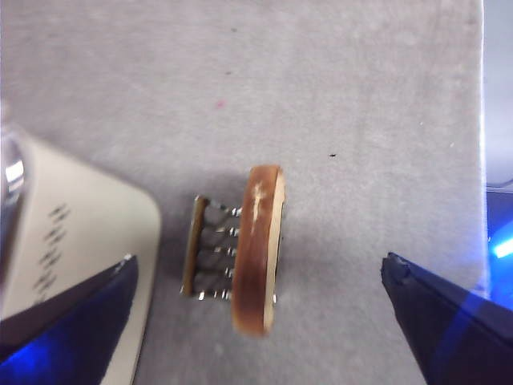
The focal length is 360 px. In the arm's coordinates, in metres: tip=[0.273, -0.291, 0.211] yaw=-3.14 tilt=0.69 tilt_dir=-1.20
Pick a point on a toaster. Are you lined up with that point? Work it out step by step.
Toaster: at (72, 241)
Where the gripper would land if lowered straight down: (328, 283)
Offset right in the image ≈ -0.146 m
Offset up in the image ≈ 0.025 m
Image right, in the arm's axes = (cos(yaw), sin(yaw)) = (cos(-3.14), sin(-3.14)) = (-1.000, -0.002)
Image up, in the arm's axes = (-sin(yaw), cos(yaw)) = (0.002, -1.000)
Move = offset right × image right + offset up × image up = -0.146 × (-1.000, -0.002) + 0.025 × (0.002, -1.000) = (0.146, -0.025) m
Target = tip + move = (0.273, -0.291) + (0.146, -0.025) = (0.419, -0.316) m
Length of the move = √(0.146² + (-0.025)²) = 0.148 m
Lined up (within 0.02 m)? 0.148 ≥ 0.02, so no
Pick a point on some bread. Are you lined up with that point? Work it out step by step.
Bread: at (258, 249)
Where the gripper would land if lowered straight down: (328, 283)
Offset right in the image ≈ -0.021 m
Offset up in the image ≈ 0.015 m
Image right, in the arm's axes = (cos(yaw), sin(yaw)) = (cos(-3.14), sin(-3.14)) = (-1.000, -0.002)
Image up, in the arm's axes = (-sin(yaw), cos(yaw)) = (0.002, -1.000)
Move = offset right × image right + offset up × image up = -0.021 × (-1.000, -0.002) + 0.015 × (0.002, -1.000) = (0.021, -0.015) m
Target = tip + move = (0.273, -0.291) + (0.021, -0.015) = (0.294, -0.306) m
Length of the move = √(0.021² + (-0.015)²) = 0.026 m
Lined up (within 0.02 m)? 0.026 ≥ 0.02, so no
